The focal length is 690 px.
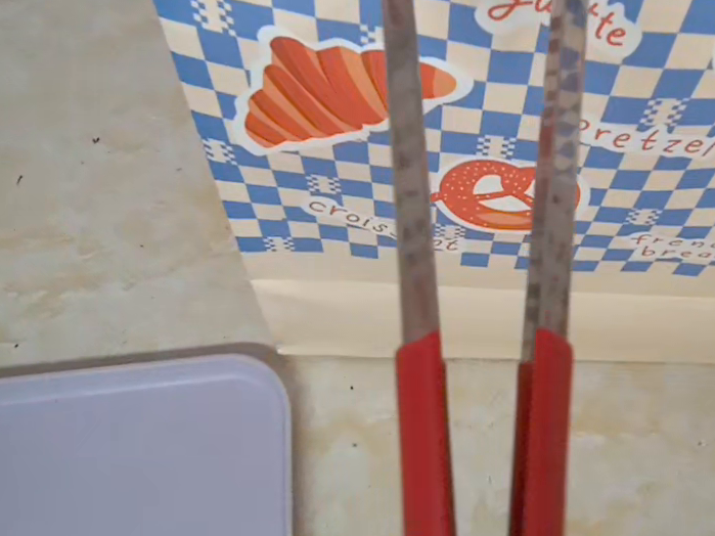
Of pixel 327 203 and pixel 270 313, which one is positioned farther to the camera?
pixel 270 313

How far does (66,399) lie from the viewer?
1.277 ft

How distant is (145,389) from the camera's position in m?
0.387

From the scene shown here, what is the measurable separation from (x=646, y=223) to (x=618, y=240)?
17mm

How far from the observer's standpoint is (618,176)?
0.221 metres

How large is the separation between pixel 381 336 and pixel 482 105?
17.2 cm

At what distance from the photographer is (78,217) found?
0.446 metres

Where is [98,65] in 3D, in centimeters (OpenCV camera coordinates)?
(-16.9, -13.0, 50.3)

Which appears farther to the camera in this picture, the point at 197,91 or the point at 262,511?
the point at 262,511

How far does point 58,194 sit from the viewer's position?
1.492 feet

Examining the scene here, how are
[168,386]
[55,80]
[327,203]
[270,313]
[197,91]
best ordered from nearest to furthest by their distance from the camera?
1. [197,91]
2. [327,203]
3. [270,313]
4. [168,386]
5. [55,80]

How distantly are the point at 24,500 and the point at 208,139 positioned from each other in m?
0.226

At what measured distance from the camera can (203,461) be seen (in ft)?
1.201

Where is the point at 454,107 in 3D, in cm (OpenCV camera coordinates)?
(3.1, -4.5, 20.4)

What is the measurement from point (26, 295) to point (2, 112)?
134 mm

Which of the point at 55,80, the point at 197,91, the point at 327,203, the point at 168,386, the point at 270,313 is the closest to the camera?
the point at 197,91

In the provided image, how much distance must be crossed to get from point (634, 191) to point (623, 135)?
0.106 feet

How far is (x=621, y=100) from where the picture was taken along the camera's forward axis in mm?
190

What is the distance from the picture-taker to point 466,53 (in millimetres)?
186

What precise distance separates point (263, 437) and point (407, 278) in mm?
304

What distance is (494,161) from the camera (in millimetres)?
223

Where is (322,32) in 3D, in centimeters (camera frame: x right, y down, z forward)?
(-0.7, -5.8, 18.4)
